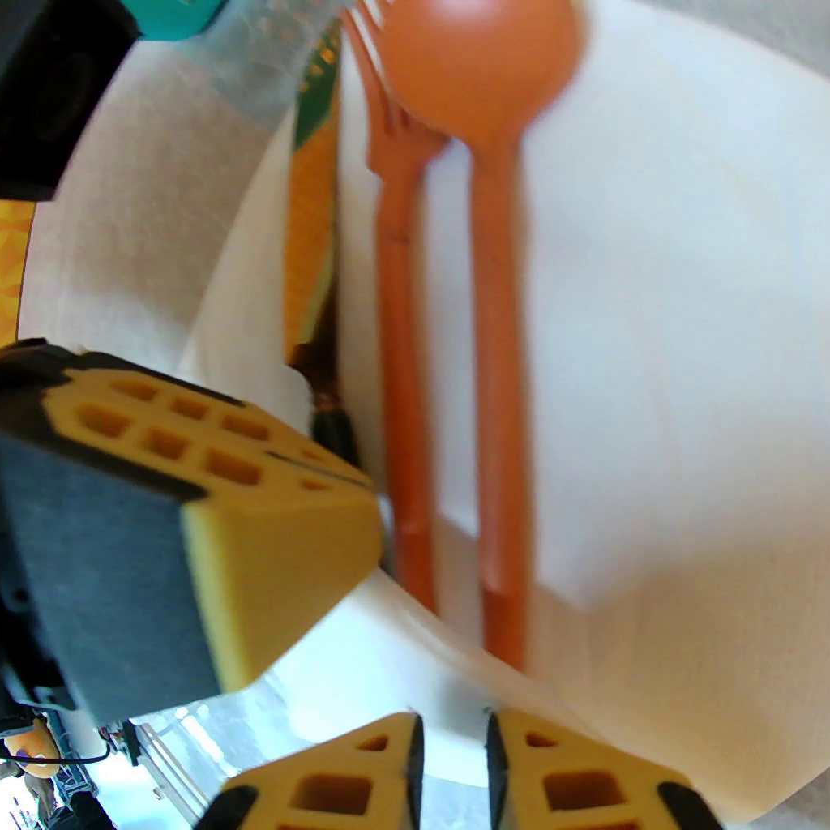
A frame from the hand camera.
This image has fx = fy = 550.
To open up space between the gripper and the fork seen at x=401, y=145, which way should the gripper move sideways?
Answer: Right
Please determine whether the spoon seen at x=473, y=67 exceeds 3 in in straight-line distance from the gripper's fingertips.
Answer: Yep
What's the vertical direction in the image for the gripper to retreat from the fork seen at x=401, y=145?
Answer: Down
